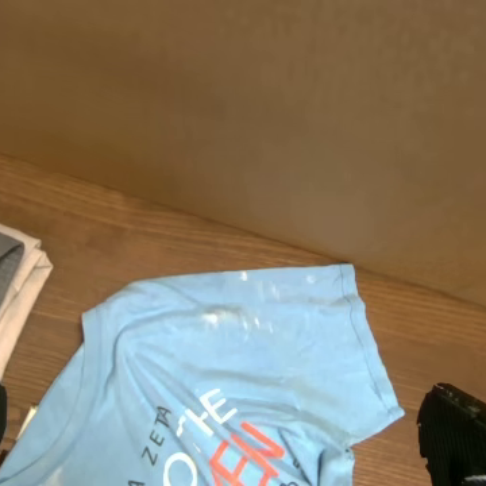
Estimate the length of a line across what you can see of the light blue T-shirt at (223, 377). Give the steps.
Real span ≈ 35.9 cm
Edge pixels: (54, 382), (385, 373)
Apparent span = √((385 - 54)² + (382 - 373)²) = 331 px
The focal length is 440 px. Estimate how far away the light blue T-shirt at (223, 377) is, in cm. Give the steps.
Distance from the camera = focal length · real span / apparent span = 440 · 35.9 / 331 = 47.7 cm
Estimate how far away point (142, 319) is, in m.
0.46
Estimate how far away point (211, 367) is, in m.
0.45
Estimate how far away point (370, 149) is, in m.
0.37
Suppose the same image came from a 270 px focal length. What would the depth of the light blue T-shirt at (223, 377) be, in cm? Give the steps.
Distance from the camera = focal length · real span / apparent span = 270 · 35.9 / 331 = 29.3 cm
